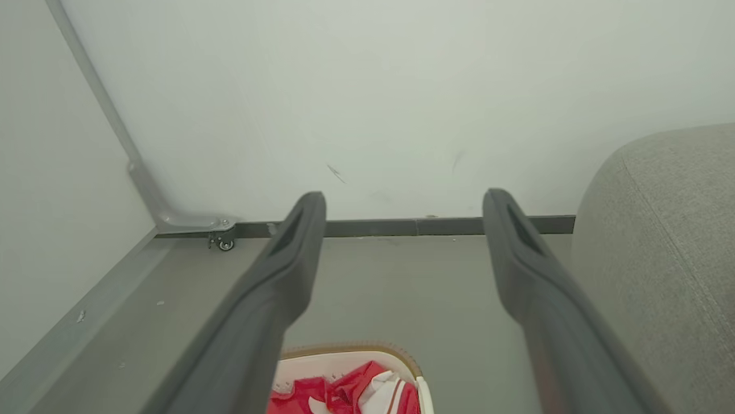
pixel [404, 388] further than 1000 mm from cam No.
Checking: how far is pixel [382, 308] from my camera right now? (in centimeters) 80.6 cm.
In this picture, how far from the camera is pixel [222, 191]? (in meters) 1.030 m.
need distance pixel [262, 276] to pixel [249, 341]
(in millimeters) 15 mm.
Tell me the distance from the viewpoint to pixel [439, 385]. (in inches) 25.6 in.
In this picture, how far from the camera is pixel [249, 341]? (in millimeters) 71 mm.
